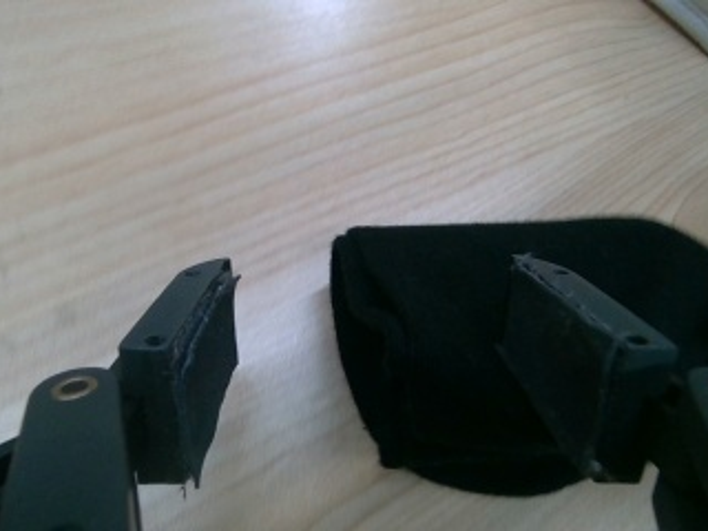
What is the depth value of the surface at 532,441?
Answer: 4 inches
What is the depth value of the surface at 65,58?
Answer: 7 inches
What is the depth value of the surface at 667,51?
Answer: 9 inches
